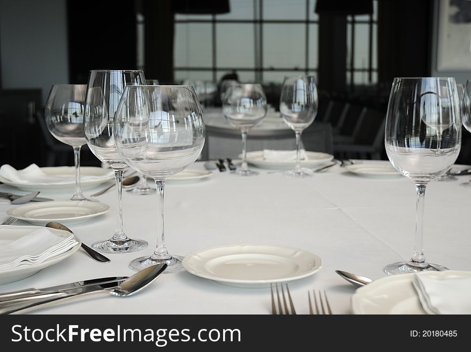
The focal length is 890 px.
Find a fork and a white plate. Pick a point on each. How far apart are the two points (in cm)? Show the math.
Fork: pixel (279, 301), depth: about 98.8 cm
White plate: pixel (252, 264), depth: about 113.0 cm
Offset across the image: about 3.9 cm
Depth offset = 113.0 - 98.8 = 14.2 cm
Total distance = sqrt(offset across the image^2 + depth offset^2) = sqrt(3.9^2 + 14.2^2) = 14.7 cm
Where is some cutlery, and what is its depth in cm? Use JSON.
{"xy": [83, 245], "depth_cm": 119.9}
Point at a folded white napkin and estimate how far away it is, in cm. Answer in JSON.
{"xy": [283, 155], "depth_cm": 209.0}
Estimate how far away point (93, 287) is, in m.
1.043
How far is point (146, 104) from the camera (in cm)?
109.4
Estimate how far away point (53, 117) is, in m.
1.512
